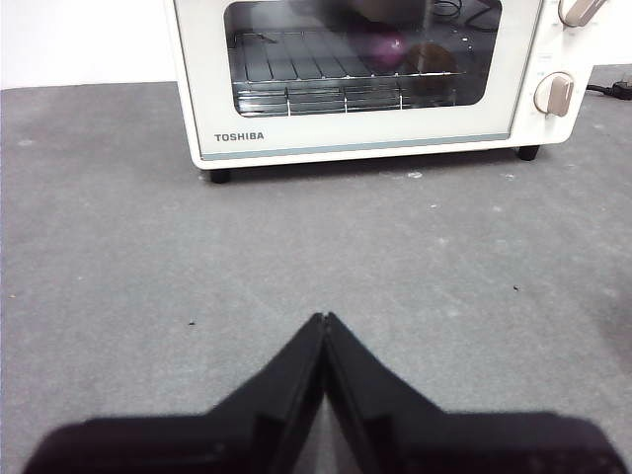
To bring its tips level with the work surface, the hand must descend twelve centimetres.
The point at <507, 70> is ten centimetres above the work surface.
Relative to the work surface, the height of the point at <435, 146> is three centimetres.
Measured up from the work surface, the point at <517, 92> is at eight centimetres.
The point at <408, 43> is twelve centimetres above the work surface.
